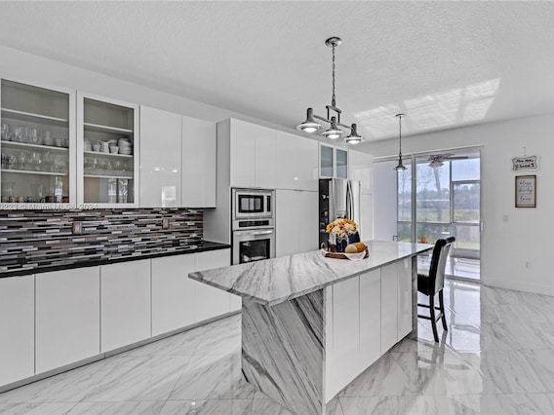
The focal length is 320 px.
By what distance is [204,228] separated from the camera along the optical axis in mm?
3973

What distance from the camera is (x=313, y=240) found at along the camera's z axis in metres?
4.66

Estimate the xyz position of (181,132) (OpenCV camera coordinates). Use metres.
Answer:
(-1.03, -0.81, 3.49)

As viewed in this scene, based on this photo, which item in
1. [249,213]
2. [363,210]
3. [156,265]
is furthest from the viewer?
[363,210]

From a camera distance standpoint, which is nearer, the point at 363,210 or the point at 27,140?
the point at 27,140

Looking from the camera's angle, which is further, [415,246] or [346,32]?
[415,246]

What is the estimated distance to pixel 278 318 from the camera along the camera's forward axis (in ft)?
6.75

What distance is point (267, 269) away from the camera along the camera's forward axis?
2160 mm

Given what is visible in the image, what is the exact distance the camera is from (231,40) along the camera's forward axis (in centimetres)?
256

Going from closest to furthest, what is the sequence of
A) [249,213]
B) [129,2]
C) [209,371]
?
[129,2]
[209,371]
[249,213]

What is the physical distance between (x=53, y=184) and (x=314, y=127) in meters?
2.22

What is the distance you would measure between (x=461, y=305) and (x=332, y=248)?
100 inches

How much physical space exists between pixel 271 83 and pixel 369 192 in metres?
3.03

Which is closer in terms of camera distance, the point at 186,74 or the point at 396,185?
the point at 186,74

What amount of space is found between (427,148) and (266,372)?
193 inches

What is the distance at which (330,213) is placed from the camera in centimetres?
464

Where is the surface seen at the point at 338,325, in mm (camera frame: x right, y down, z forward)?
(395, 753, 2018)

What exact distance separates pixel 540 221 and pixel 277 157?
153 inches

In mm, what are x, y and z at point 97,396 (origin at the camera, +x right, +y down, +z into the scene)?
(-1230, 1299, 2217)

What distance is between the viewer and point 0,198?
2.43m

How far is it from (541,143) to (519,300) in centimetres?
225

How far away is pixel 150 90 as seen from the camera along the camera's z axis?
11.9ft

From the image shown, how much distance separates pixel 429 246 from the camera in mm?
3049
